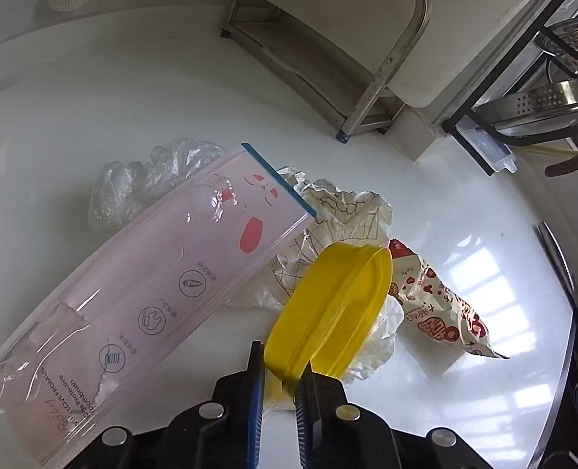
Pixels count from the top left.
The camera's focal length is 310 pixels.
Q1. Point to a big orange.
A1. I can't tell, because I don't see any big orange.

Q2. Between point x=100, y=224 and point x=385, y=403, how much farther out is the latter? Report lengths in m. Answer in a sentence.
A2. Subtracting the depth of point x=100, y=224 from that of point x=385, y=403 gives 0.027m.

